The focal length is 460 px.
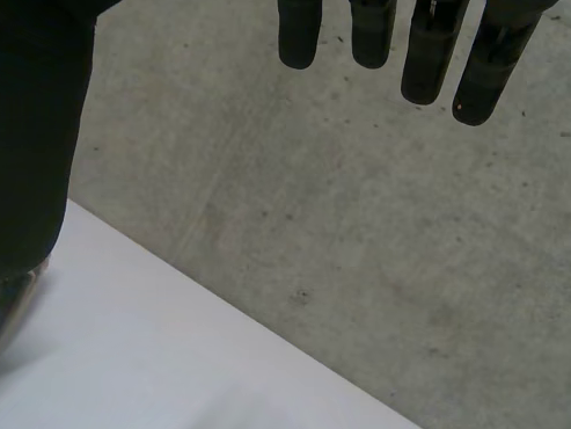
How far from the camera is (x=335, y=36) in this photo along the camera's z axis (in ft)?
2.14

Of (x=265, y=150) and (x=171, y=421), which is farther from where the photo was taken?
(x=265, y=150)

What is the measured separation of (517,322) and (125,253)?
574 mm

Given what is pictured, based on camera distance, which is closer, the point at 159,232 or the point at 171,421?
the point at 171,421

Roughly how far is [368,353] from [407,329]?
67 millimetres

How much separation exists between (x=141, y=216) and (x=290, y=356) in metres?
0.33

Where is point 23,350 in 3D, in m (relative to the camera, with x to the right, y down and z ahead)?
(-0.239, 0.124, 0.409)

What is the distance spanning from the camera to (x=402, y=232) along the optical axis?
64.8 centimetres

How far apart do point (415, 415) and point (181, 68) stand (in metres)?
0.63

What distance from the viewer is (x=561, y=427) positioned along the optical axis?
613mm

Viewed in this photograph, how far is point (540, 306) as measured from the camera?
0.61 m

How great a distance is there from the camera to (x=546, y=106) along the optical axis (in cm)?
58.9

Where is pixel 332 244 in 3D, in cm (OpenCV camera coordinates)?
(7.0, 4.4, 67.5)

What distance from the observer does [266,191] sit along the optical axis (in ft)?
2.28

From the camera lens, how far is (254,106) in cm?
69.0

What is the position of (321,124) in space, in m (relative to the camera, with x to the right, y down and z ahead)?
(0.052, -0.130, 0.666)

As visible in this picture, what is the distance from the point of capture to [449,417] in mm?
650

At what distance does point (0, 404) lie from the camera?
347 millimetres

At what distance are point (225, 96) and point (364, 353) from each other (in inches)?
17.29

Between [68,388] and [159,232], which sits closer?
[68,388]

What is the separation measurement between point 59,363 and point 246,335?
0.919 feet
